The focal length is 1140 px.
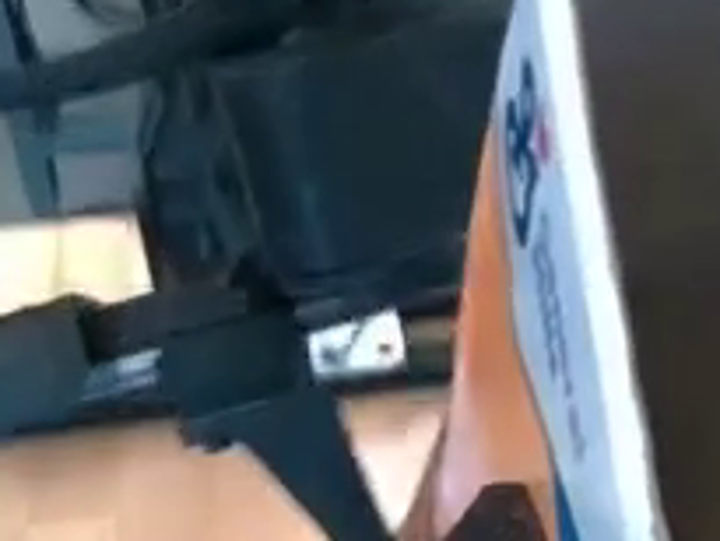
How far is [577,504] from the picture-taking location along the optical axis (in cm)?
8.1

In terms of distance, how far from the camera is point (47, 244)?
73.4 centimetres

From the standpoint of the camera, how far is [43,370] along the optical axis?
21.1 cm

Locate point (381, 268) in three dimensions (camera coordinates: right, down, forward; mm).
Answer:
(4, 0, 214)

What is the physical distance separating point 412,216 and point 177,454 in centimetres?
41.0

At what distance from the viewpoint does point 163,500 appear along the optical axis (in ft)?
1.864

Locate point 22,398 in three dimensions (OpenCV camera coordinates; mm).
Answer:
(-62, 24, 211)

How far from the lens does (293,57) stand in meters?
0.210

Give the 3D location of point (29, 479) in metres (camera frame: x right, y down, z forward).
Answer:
(-0.169, 0.108, 0.584)

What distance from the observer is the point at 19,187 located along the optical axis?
2.206 metres

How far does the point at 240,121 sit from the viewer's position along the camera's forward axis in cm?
21.6

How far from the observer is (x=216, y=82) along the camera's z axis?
0.220 meters

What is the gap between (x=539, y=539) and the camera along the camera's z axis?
8.8cm
